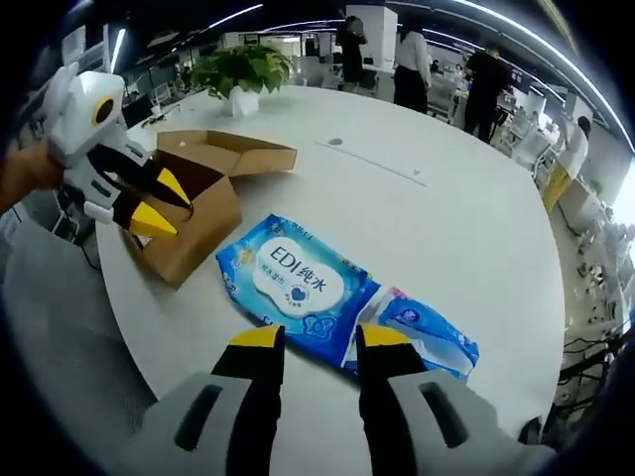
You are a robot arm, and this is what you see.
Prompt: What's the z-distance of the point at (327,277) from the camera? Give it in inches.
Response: About 8.8 inches from the camera.

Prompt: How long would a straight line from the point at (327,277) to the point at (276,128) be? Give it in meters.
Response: About 0.510 meters.

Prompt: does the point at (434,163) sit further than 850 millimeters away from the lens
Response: nope

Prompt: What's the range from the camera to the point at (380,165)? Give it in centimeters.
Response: Roughly 42.6 centimeters.

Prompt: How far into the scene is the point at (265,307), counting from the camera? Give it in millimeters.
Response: About 202 millimeters.

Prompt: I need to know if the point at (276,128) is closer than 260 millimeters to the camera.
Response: nope

